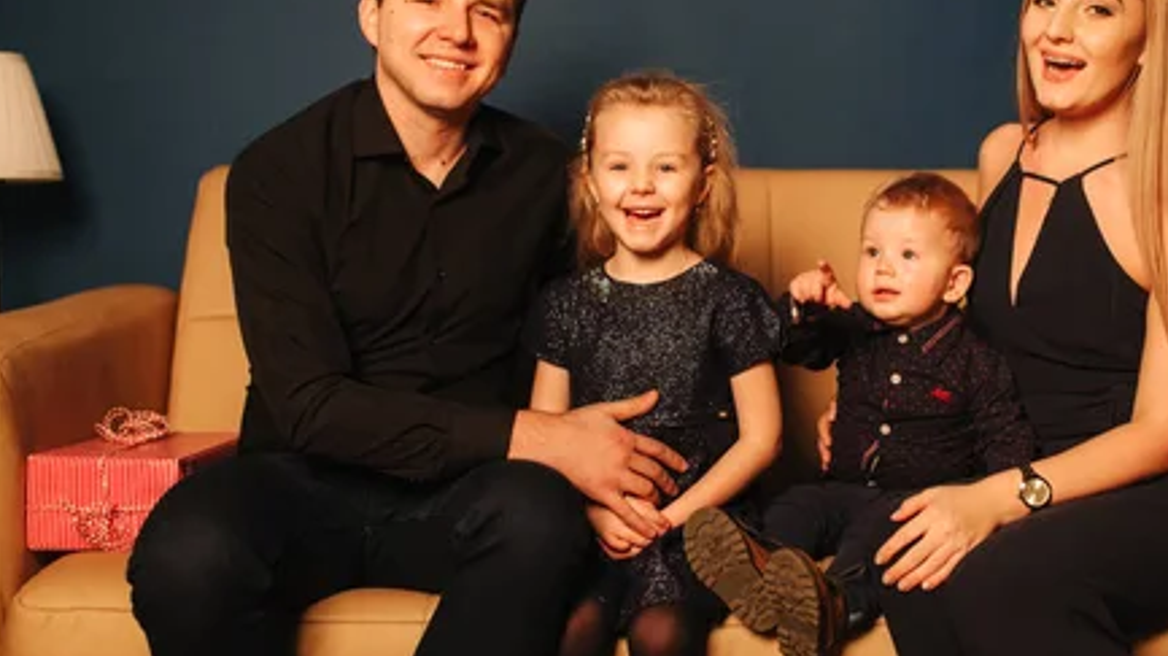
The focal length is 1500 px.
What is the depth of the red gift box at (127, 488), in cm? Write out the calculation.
Opposite edges: (29, 454), (219, 454)
Physical size ≈ 27.4 cm
Size in pixels = 219 - 29 = 190 px
Depth = focal length · physical size / size in pixels = 1500 · 27.4 / 190 = 216.3 cm
